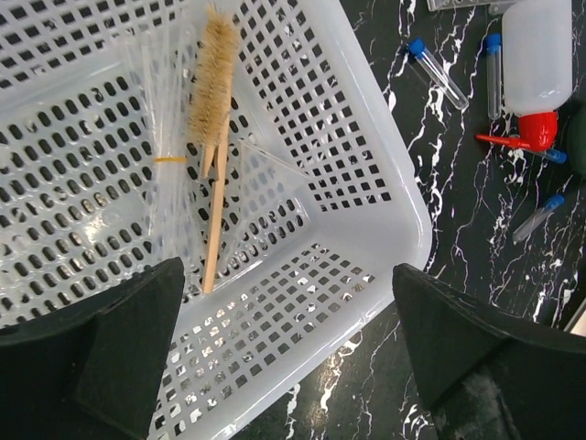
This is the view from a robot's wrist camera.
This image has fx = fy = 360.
Please give distance of the basket at (385,183) from the spot at (356,26). I need it in inches.
Roughly 7.1 in
Please give distance of the spot at (203,359) from the spot at (117,412). I need it in inches.
Roughly 6.1 in
Please give distance of the spot at (352,403) from the spot at (293,194). I need it in inches.
Roughly 8.4 in
Please give distance of the spot at (476,305) from the spot at (491,203). I need it in inches.
Roughly 13.8 in
What's the camera depth reading for the spot at (203,359)? I need it in inches.
Roughly 9.4 in
Tell me the distance between the camera and the basket at (385,183). I need it in inches.
Roughly 9.3 in
The spot at (293,194) — depth? I need it in inches.
Roughly 12.1 in
So which is further, the spot at (491,203) or the spot at (356,26)?
The spot at (491,203)
